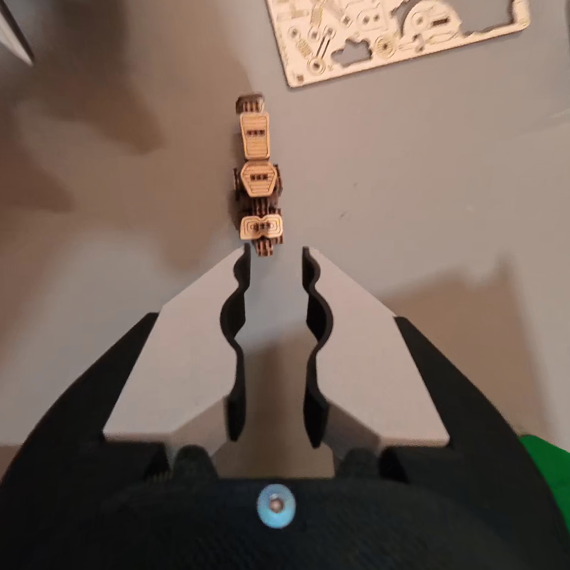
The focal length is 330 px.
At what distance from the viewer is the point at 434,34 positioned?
212mm

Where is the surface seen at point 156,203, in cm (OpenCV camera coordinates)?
(-8.2, -5.2, 20.3)

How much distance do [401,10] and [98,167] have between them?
8.49 inches

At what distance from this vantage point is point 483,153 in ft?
0.746

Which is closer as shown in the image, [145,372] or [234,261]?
[145,372]

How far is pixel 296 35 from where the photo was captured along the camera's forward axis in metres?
0.201

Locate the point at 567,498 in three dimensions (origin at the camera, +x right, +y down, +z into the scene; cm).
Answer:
(15.9, 12.0, 19.3)

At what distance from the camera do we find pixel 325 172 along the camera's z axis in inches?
8.47

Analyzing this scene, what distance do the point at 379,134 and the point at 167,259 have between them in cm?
16.1

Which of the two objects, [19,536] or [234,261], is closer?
[19,536]

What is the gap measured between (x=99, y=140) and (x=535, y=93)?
28.9cm

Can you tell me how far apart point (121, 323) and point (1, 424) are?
0.098 metres

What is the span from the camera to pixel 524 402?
9.94 inches

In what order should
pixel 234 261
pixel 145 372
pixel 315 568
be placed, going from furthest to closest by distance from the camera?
pixel 234 261 > pixel 145 372 > pixel 315 568

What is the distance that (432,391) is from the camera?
0.241ft

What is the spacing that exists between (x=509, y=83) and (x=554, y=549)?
0.271 meters

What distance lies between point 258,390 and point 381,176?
0.545ft

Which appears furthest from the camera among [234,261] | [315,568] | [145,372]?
[234,261]

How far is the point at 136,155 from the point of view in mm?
198

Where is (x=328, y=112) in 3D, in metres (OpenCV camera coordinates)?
(0.027, -0.112, 0.211)

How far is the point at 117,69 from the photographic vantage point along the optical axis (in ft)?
0.628

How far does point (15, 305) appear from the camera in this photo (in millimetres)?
198
